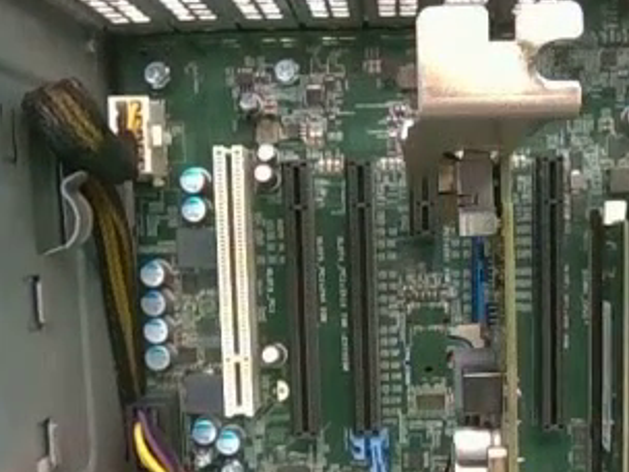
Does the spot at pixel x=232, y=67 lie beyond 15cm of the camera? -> yep
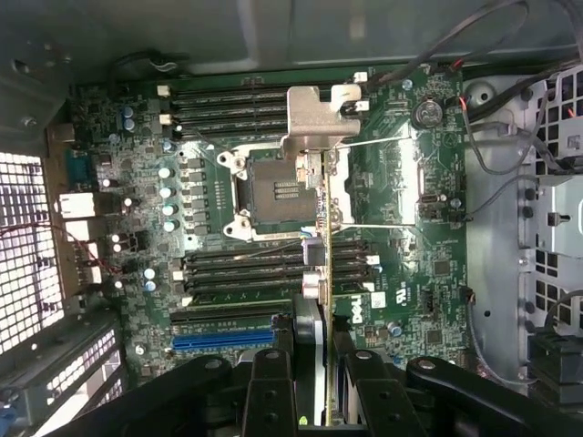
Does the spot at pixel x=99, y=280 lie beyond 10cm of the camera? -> yep
